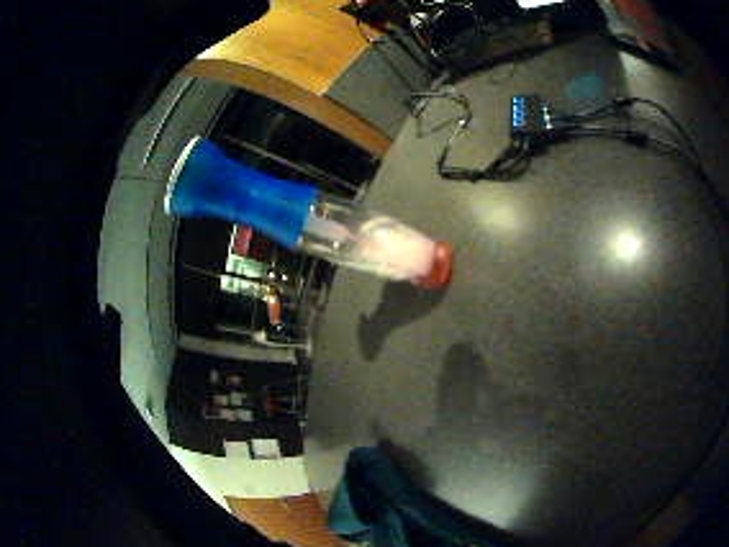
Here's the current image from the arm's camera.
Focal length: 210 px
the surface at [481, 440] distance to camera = 136 mm
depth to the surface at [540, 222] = 136 mm
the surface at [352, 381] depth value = 332 mm
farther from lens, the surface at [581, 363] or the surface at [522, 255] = the surface at [522, 255]
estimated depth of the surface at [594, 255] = 90 mm
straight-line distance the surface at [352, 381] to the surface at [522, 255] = 316 mm
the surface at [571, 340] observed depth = 97 mm
